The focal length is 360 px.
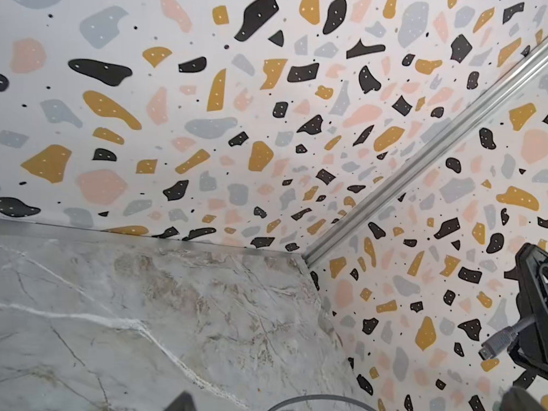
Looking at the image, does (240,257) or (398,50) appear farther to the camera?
(240,257)

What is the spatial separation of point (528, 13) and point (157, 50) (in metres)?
0.574

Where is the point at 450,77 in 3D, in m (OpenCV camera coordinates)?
(0.310, -0.210, 0.586)

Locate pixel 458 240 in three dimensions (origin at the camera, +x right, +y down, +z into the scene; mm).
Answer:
(379, 69, 682)

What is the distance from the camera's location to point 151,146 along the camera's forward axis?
484 millimetres

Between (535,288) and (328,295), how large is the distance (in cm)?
67.0

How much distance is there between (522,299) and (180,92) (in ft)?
1.286

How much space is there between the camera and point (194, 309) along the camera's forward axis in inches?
22.11

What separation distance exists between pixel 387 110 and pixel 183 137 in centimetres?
32.7

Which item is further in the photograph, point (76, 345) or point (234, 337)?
point (234, 337)

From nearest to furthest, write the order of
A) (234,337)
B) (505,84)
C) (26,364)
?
(26,364)
(234,337)
(505,84)

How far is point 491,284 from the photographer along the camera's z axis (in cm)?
63.4

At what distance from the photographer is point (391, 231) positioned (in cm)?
77.6

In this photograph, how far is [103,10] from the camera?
0.348 meters

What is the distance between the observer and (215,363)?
52.7cm

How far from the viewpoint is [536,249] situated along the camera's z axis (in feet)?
0.682

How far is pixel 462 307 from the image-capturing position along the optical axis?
662 millimetres

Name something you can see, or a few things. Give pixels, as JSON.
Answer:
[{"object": "grey cable", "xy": [500, 343]}]
